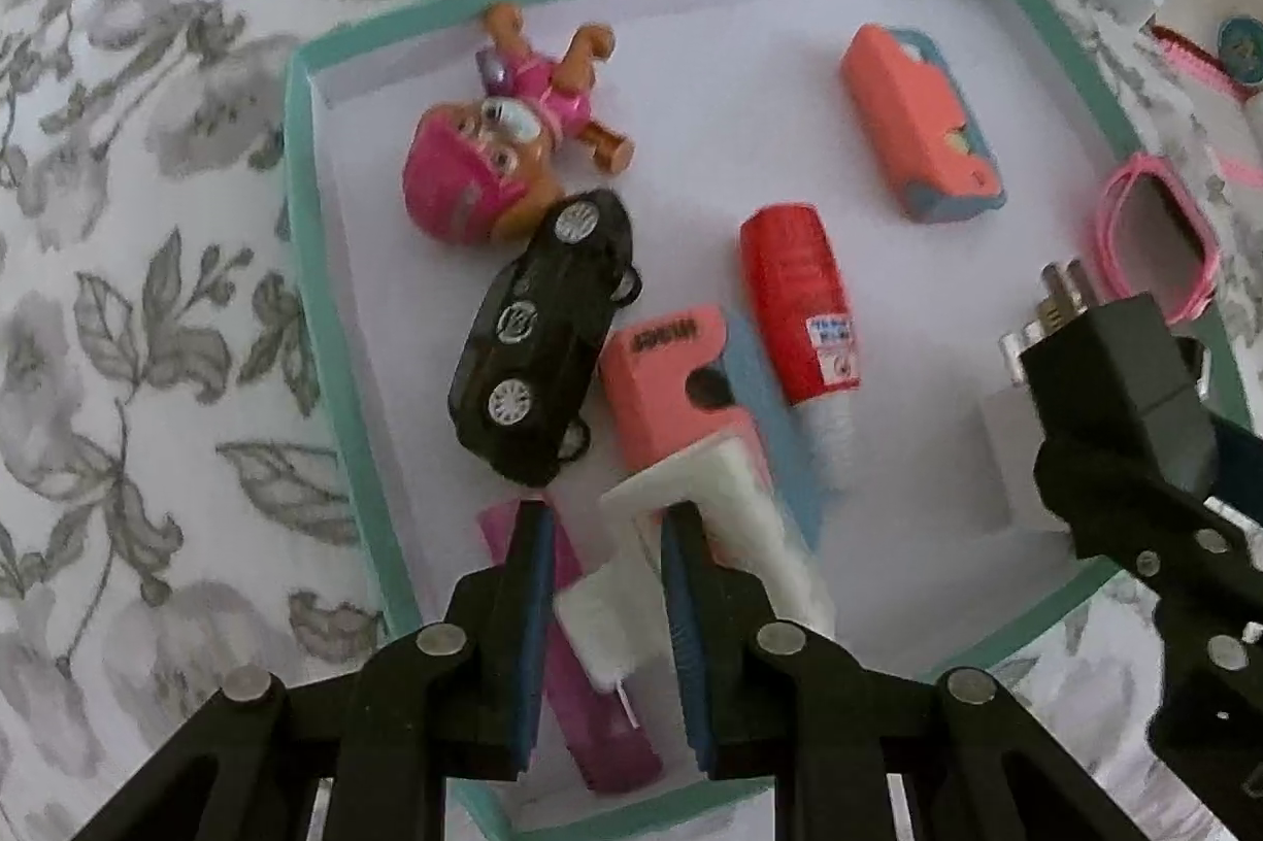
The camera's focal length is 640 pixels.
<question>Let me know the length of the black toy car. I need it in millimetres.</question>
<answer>about 69 millimetres</answer>
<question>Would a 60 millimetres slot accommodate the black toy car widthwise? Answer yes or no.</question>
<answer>yes</answer>
